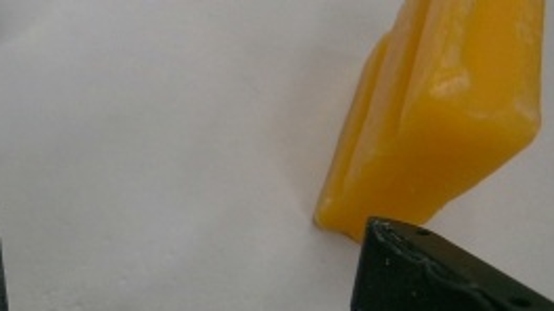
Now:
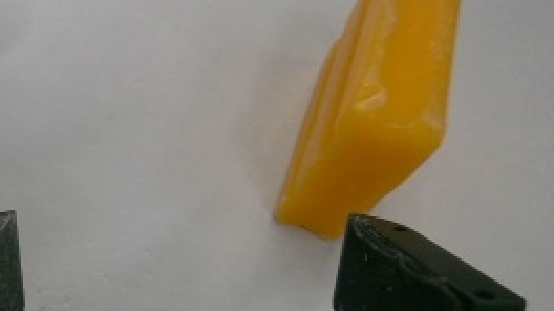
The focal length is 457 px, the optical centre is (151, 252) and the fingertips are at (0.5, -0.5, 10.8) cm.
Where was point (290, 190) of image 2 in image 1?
[336, 191]
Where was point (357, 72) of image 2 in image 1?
[430, 54]
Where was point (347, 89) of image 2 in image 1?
[414, 75]
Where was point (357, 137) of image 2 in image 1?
[433, 127]
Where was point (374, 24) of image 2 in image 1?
[448, 2]
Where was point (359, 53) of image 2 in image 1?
[429, 35]
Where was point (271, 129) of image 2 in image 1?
[311, 126]
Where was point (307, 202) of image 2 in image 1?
[354, 206]
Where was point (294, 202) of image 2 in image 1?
[339, 205]
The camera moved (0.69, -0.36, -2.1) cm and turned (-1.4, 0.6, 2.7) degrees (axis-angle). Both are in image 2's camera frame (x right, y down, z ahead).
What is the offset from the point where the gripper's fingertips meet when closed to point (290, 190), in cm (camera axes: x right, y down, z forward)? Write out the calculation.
Match in image 1: (336, 191)
Lens distortion: small
Without the rotation = (336, 191) rotated by (1.4, -0.6, -2.7) degrees = (328, 171)
Disparity in x = 328 − 290 = 38 px
Pixels from centre = 328 − 151 = 177 px
Depth = (focal length × move right − pixels from centre × move ahead) / disparity = (457 × 0.69 − 177 × (-2.1)) / 38 = (315.33 − (-371.7)) / 38 = 687.03 / 38 = 18.1 cm
Right of the camera = (x − centre x) × depth / focal length = (290 − 151) × 18.1 / 457 = 5.5 cm
Down from the camera = (y − centre y) × depth / focal length = (190 − 252) × 18.1 / 457 = -2.5 cm
Offset = (right, down, depth) − fingertips = (5.5, -2.5, 18.1) − (0.5, -0.5, 10.8) = (5.0, -2.0, 7.3) cm
Between the fingers? no
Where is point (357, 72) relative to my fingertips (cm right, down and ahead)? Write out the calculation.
Match in image 1: (430, 54)
Lens distortion: small
Without the rotation = (430, 54) rotated by (1.4, -0.6, -2.7) degrees = (417, 29)
Disparity in x = 417 − 357 = 60 px
Pixels from centre = 417 − 151 = 266 px
Depth = (focal length × move right − pixels from centre × move ahead) / disparity = (457 × 0.69 − 266 × (-2.1)) / 60 = (315.33 − (-558.6)) / 60 = 873.93 / 60 = 14.6 cm
Right of the camera = (x − centre x) × depth / focal length = (357 − 151) × 14.6 / 457 = 6.6 cm
Down from the camera = (y − centre y) × depth / focal length = (72 − 252) × 14.6 / 457 = -5.8 cm
Offset = (right, down, depth) − fingertips = (6.6, -5.8, 14.6) − (0.5, -0.5, 10.8) = (6.1, -5.3, 3.8) cm
Between the fingers? no
